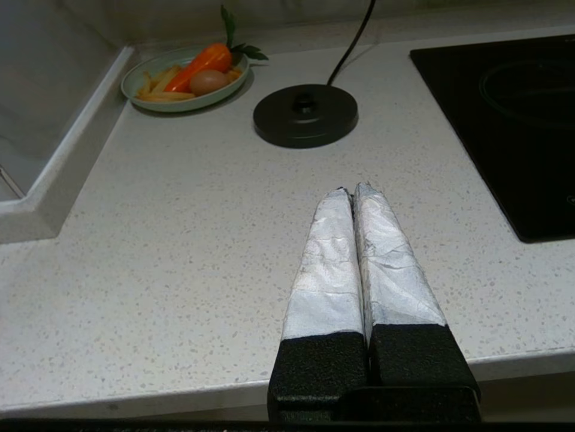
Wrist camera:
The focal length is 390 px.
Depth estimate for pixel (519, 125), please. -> 454 mm
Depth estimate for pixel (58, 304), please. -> 357 mm
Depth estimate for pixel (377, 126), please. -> 497 mm
